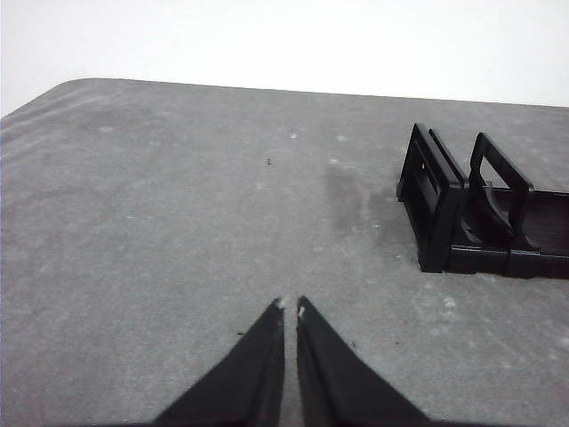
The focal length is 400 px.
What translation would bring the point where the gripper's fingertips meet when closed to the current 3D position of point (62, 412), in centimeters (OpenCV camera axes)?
(-11.8, 7.2, 8.4)

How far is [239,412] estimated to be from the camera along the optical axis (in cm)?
6.9

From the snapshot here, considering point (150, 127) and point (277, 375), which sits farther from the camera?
point (150, 127)

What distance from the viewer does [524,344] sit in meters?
0.264

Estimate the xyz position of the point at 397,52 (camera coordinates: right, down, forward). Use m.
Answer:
(0.178, -0.270, 0.677)

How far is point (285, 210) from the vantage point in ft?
1.256

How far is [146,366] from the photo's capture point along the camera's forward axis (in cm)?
23.3

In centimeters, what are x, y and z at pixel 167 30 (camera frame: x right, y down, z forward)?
(-20.3, -30.0, 66.5)

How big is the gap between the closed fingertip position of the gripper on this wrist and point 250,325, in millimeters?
149

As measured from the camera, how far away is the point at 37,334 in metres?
0.247

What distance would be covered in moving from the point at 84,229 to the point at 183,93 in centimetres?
38.3

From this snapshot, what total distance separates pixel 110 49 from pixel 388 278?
2.046ft

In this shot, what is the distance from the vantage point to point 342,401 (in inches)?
2.80

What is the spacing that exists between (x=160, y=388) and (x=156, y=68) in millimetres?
610

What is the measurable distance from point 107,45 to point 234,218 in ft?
1.629

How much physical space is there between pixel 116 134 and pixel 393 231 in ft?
1.181

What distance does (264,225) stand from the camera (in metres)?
0.359

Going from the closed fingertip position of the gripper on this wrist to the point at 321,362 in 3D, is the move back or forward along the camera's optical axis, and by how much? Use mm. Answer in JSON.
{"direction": "back", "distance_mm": 39}

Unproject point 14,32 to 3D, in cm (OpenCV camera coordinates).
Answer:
(-45.9, -30.2, 66.8)

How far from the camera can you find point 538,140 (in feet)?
1.890

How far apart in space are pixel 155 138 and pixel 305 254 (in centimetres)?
28.1

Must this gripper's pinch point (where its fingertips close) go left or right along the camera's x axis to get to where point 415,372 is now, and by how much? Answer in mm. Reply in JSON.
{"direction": "right", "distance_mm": 73}

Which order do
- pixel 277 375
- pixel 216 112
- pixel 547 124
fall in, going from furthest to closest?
pixel 547 124, pixel 216 112, pixel 277 375

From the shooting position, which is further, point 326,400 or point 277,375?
point 277,375

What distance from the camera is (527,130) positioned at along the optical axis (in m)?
0.609

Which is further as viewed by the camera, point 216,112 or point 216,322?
point 216,112

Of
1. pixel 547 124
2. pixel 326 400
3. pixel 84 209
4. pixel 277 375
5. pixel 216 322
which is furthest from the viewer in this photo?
pixel 547 124
